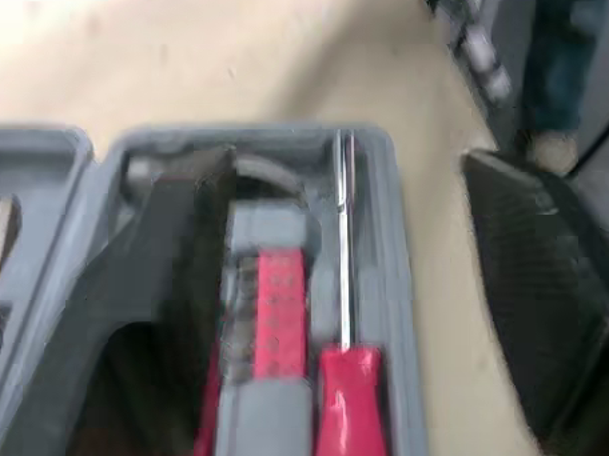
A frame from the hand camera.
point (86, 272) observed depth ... 68 millimeters
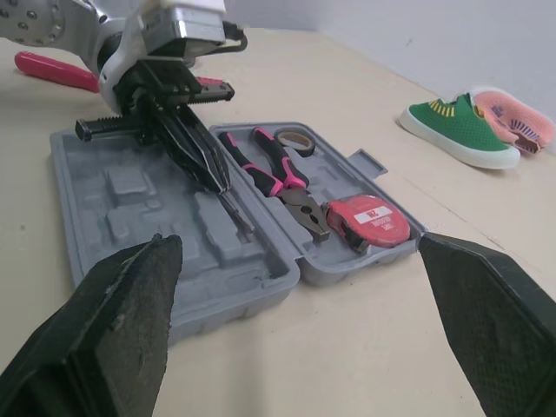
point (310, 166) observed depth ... 332 millimeters
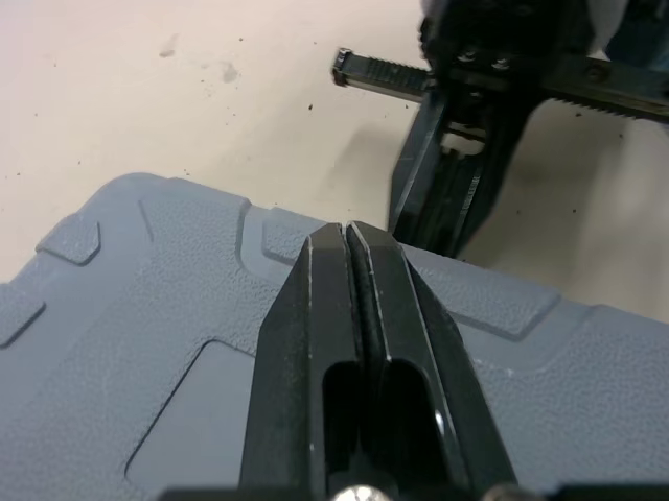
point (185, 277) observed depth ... 103 millimeters
